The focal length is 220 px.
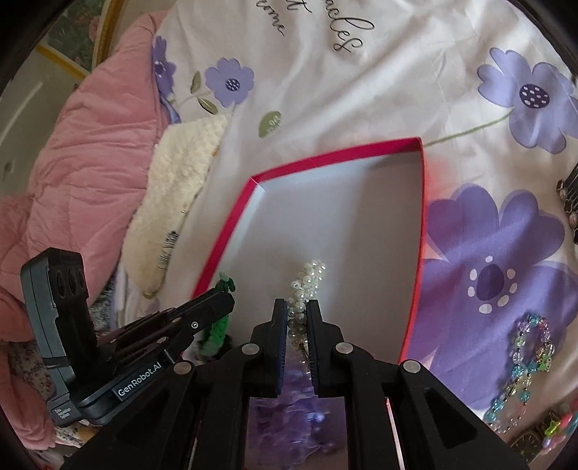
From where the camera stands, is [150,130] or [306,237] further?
[150,130]

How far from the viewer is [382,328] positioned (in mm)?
125

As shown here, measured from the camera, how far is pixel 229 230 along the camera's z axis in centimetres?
25.9

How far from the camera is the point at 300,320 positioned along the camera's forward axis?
0.386 ft

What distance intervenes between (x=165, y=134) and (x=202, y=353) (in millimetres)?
623

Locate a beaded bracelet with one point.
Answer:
(523, 365)

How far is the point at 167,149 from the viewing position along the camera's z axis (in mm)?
500

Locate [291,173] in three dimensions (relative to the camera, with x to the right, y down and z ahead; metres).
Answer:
(-0.002, -0.086, 0.249)

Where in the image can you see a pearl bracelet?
[306,285]

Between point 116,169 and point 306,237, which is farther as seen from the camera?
point 116,169

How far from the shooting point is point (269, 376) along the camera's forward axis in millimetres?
69

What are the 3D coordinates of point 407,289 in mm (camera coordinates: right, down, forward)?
(73, 26, 127)

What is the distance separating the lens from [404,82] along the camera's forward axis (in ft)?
0.596

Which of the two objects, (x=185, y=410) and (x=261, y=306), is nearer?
(x=185, y=410)

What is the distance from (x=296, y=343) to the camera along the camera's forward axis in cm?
11.8

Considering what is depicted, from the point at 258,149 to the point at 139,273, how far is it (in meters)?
0.325

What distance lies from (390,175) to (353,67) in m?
0.202

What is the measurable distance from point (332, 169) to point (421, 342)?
0.177m

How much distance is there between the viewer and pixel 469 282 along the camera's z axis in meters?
0.106
